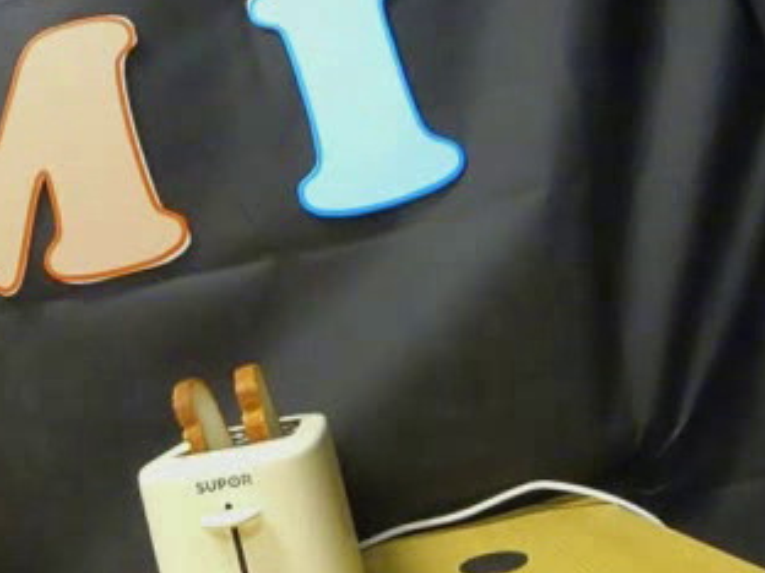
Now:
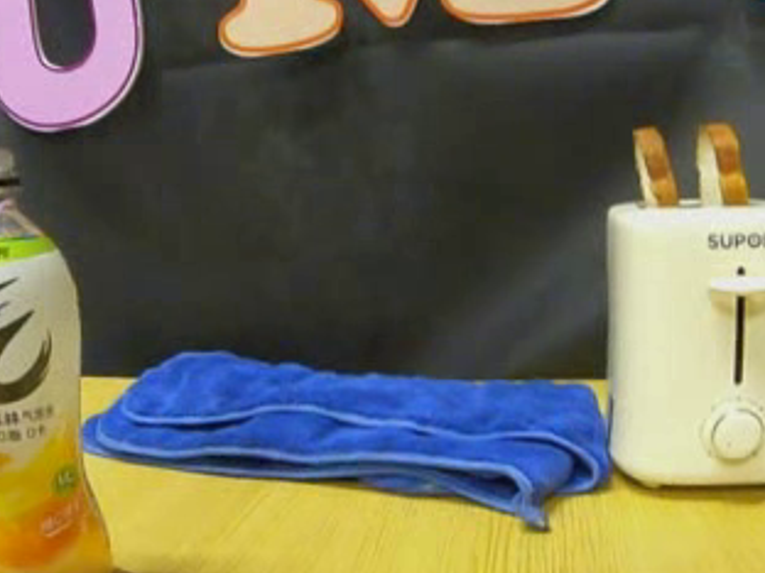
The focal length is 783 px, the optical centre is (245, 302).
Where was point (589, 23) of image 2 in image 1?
[175, 268]
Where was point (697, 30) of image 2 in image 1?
[271, 258]
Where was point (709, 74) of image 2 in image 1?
[286, 296]
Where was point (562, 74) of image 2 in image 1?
[157, 317]
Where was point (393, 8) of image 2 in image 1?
[6, 279]
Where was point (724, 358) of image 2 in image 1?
[234, 572]
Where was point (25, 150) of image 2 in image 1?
out of view
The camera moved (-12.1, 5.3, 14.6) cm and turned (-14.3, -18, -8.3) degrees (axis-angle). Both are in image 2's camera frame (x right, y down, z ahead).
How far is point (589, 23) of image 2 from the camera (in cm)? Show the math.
Same point in image 1: (175, 268)
Lens distortion: too large to triangulate
Depth ≈ 63.4 cm
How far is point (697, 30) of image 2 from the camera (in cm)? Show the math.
Same point in image 1: (271, 258)
Lens distortion: too large to triangulate
Depth ≈ 59.0 cm
